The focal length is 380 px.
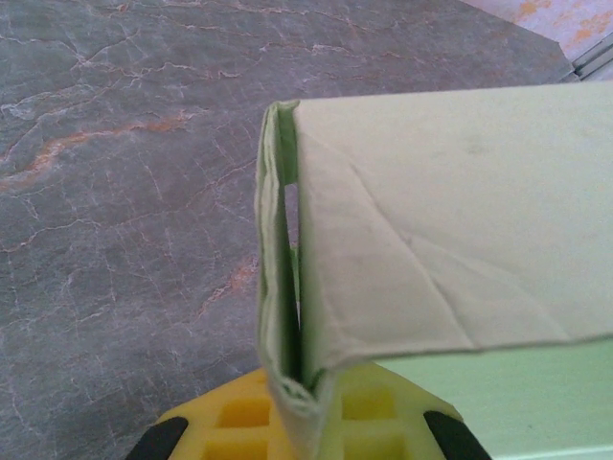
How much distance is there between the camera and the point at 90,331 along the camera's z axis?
0.164 meters

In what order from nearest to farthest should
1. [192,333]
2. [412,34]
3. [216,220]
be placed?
[192,333] < [216,220] < [412,34]

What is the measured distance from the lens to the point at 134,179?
19.9cm

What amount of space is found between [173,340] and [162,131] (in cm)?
11.8

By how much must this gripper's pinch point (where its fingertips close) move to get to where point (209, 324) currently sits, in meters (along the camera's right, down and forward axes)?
(-0.048, 0.012, 0.095)

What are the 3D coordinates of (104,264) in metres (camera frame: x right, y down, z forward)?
(-0.093, 0.016, 0.177)

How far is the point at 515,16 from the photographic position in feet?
1.706

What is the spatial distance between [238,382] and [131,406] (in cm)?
11.3

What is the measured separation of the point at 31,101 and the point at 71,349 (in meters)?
0.127

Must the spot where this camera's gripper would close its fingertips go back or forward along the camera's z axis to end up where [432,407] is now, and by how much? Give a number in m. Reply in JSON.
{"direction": "back", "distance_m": 0.029}

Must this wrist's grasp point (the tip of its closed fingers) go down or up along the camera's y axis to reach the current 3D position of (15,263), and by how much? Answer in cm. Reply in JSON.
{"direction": "up", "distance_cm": 2.1}

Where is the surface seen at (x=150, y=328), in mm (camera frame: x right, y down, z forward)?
(-71, 46, 176)

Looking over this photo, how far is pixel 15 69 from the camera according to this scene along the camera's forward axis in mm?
193

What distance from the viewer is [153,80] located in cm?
22.7

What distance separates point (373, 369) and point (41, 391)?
14.3 cm

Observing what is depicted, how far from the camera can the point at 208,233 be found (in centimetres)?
20.6

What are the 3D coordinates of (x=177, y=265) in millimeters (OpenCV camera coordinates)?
(-63, 18, 192)

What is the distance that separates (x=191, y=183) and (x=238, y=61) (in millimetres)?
107

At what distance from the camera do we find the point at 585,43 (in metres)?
0.600

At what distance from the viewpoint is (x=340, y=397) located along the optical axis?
0.227 ft

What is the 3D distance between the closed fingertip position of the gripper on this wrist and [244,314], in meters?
0.110

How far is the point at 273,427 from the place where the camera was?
0.199 feet

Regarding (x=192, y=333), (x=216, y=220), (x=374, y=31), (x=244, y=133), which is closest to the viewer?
(x=192, y=333)

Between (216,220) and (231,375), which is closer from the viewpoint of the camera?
(231,375)

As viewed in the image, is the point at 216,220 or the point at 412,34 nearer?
the point at 216,220

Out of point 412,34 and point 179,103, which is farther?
point 412,34

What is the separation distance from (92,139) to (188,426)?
0.600 ft
